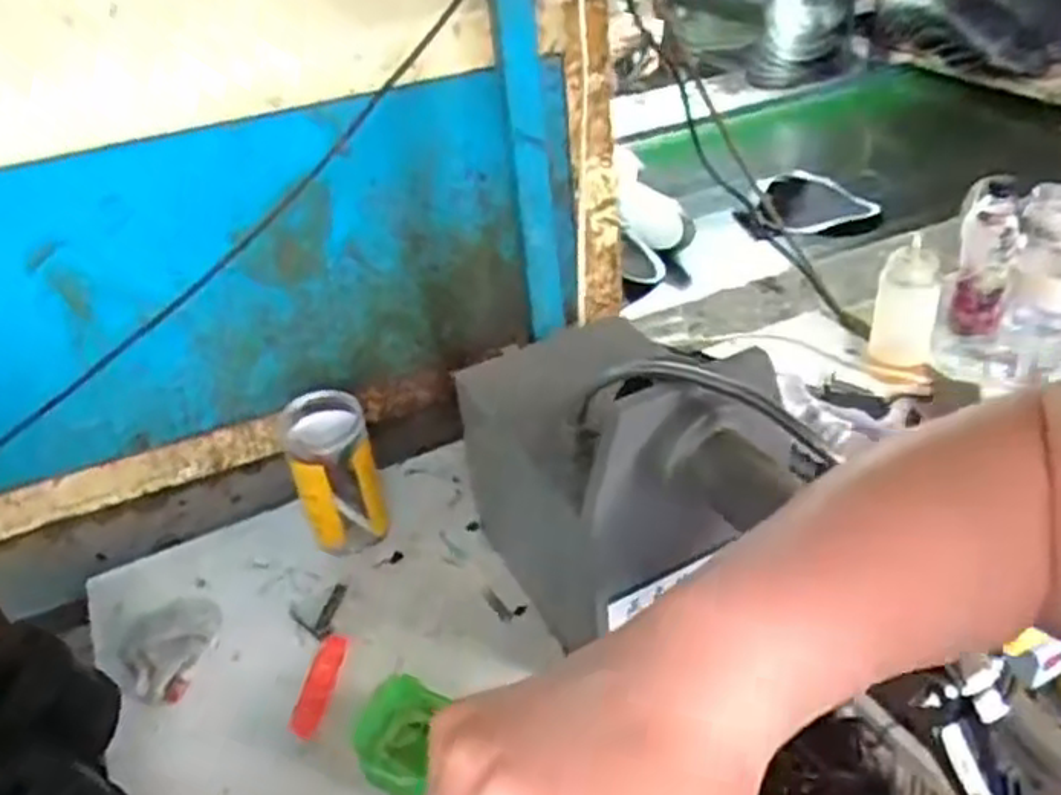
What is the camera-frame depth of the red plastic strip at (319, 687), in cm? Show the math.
Edge pixels: (339, 634), (299, 739)
Real span across the view ~ 10.5 cm
Apparent span = sqrt((339 - 299)**2 + (739 - 634)**2) = 112 px
Focal length ~ 910 px
Depth = focal length * real span / apparent span = 910 * 10.5 / 112 = 85.3 cm
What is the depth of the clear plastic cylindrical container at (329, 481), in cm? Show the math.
Edge pixels: (315, 390), (356, 552)
Real span across the view ~ 17.7 cm
Apparent span = sqrt((356 - 315)**2 + (552 - 390)**2) = 167 px
Depth = focal length * real span / apparent span = 910 * 17.7 / 167 = 96.4 cm
